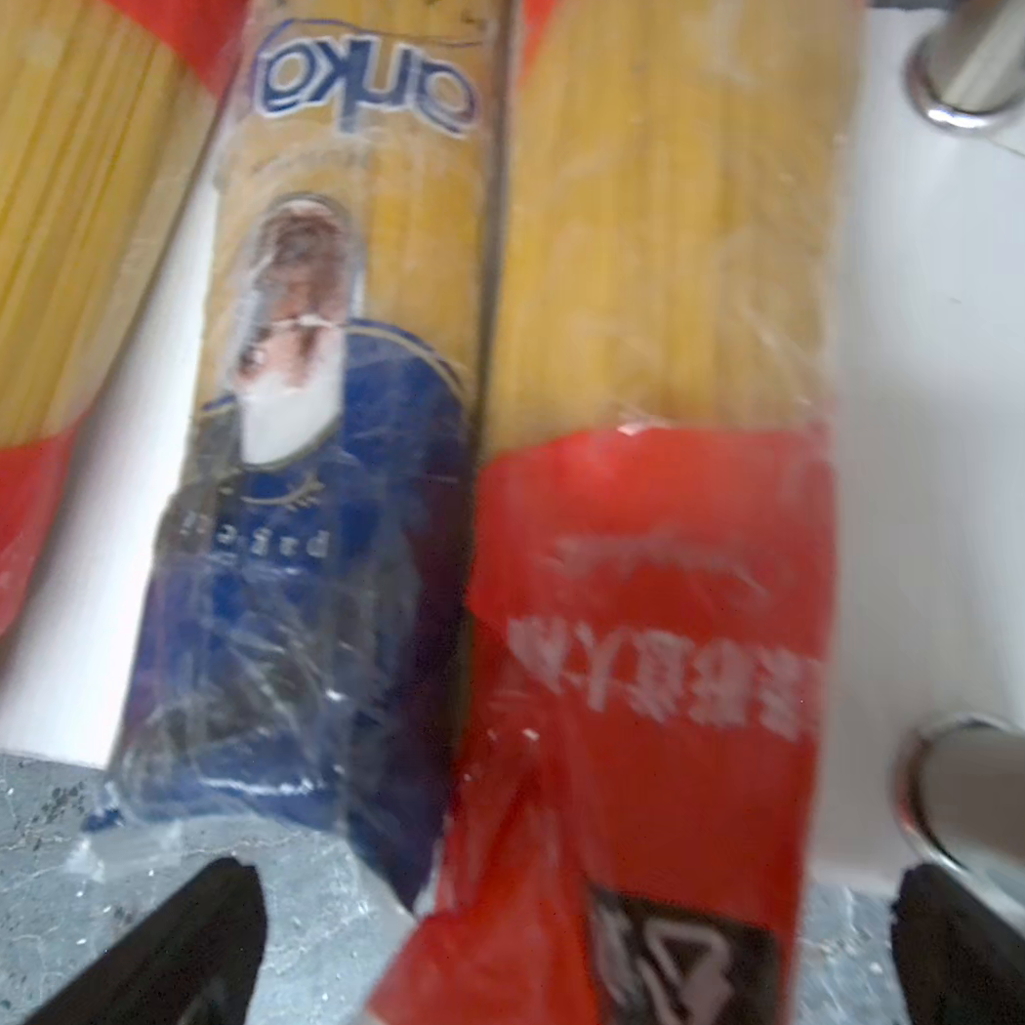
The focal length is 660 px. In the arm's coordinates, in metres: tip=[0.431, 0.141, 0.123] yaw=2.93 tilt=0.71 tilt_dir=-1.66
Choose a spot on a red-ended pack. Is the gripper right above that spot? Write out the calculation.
Red-ended pack: pixel (9, 74)
Spot straight below the gripper: (572, 884)
Offset right in the image ≈ -0.127 m
Offset up in the image ≈ 0.153 m
Image right, in the arm's axes = (cos(yaw), sin(yaw)) = (cos(2.93), sin(2.93)) = (-0.978, 0.210)
Image up, in the arm's axes = (-sin(yaw), cos(yaw)) = (-0.210, -0.978)
Move = offset right * image right + offset up * image up = -0.127 * (-0.978, 0.210) + 0.153 * (-0.210, -0.978) = (0.092, -0.176) m
Goal = tip + move = (0.431, 0.141) + (0.092, -0.176) = (0.523, -0.035) m
Distance to move = sqrt(0.092^2 + (-0.176)^2) = 0.199 m
Lined up (within 0.02 m)? 0.199 >= 0.02, so no
